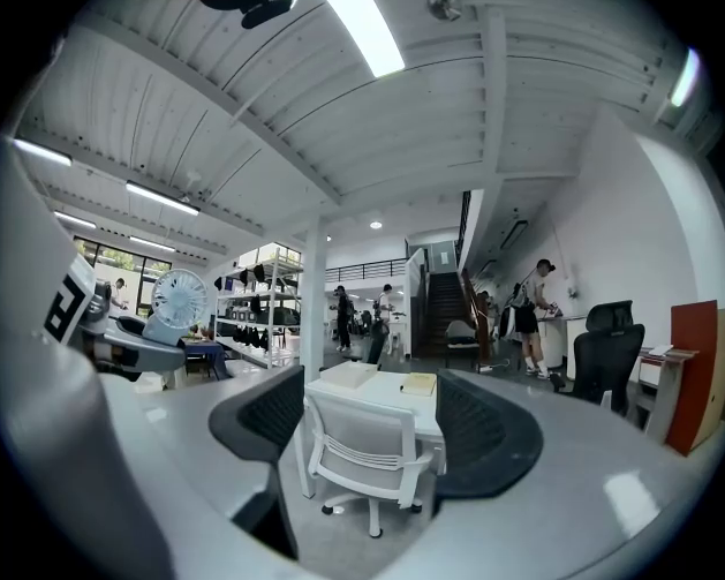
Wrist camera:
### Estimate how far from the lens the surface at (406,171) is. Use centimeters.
around 185.4cm

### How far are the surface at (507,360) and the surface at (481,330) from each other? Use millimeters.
around 739mm

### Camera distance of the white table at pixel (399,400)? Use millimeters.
around 718mm

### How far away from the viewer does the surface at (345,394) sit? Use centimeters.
around 79.6cm

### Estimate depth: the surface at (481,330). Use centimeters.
around 288.7cm

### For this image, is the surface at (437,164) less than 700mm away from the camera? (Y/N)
N

